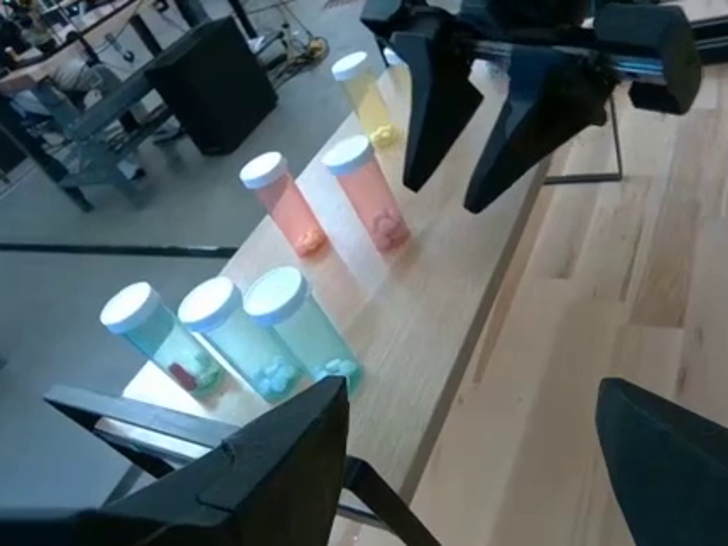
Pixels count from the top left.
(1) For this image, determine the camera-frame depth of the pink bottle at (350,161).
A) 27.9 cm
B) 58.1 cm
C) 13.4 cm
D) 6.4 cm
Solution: A) 27.9 cm
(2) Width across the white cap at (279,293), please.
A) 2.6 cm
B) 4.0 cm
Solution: A) 2.6 cm
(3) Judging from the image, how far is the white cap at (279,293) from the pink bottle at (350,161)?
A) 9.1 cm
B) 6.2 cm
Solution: A) 9.1 cm
